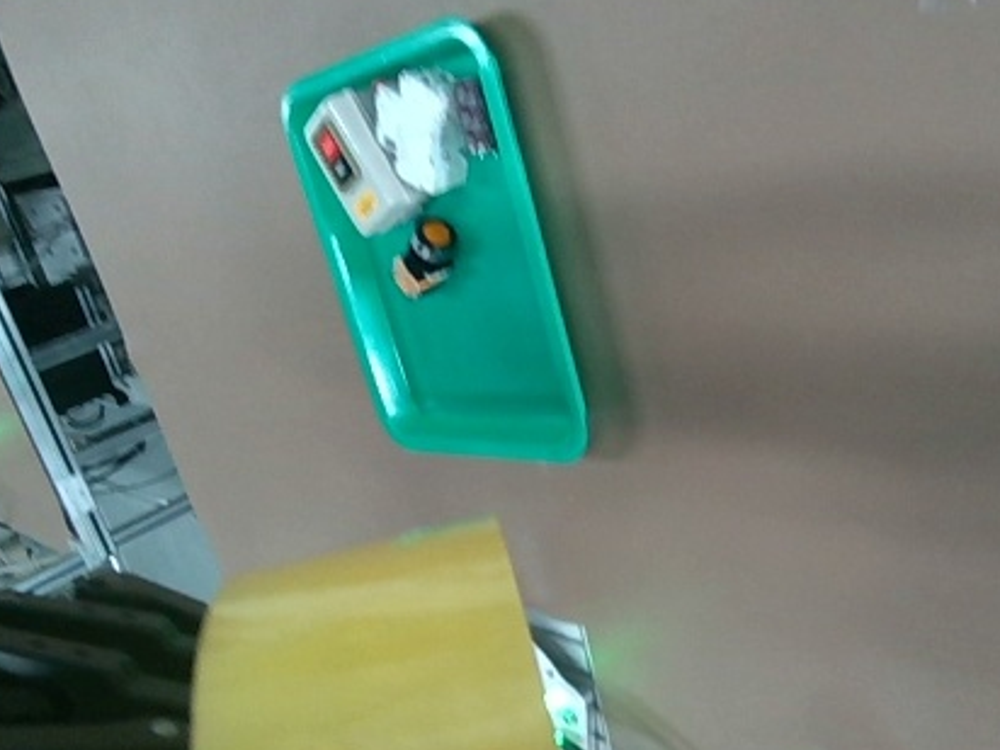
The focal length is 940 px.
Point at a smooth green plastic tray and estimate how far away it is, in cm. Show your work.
Location: (474, 375)
Edges: (379, 47), (484, 456)
Apparent size = sqrt((484 - 379)**2 + (456 - 47)**2) = 422 px
Physical size ~ 33.2 cm
Distance from the camera = focal length * physical size / apparent size = 940 * 33.2 / 422 = 74.0 cm
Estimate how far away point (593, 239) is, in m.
0.673
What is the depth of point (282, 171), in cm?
88.3
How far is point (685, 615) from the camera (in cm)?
78.2
